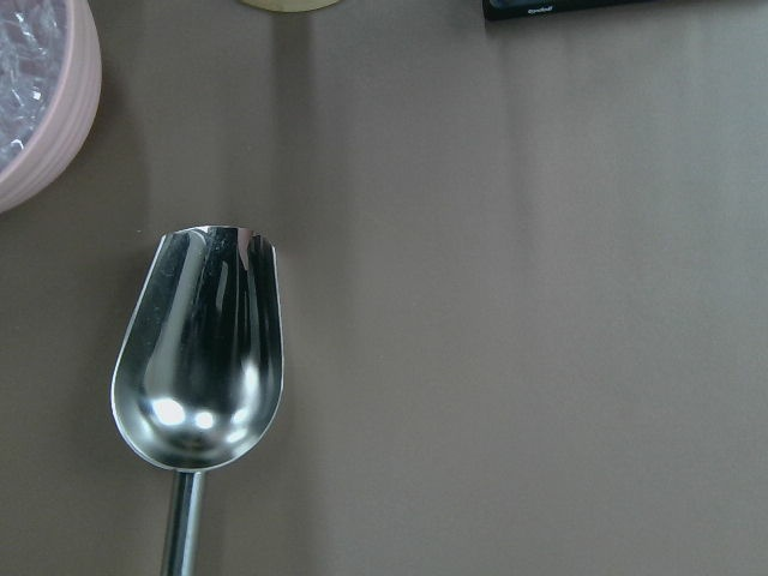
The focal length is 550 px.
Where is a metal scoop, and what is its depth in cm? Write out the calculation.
Location: (198, 371)
Endpoints: (114, 373), (270, 422)
Size in pixels = sqrt((270 - 114)^2 + (422 - 373)^2) = 164 px
Actual size: about 9.4 cm
Distance from the camera = focal length * actual size / size in pixels = 550 * 9.4 / 164 = 31.5 cm
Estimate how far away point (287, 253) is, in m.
0.364
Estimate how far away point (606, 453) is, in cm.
36.4
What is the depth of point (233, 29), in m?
0.367
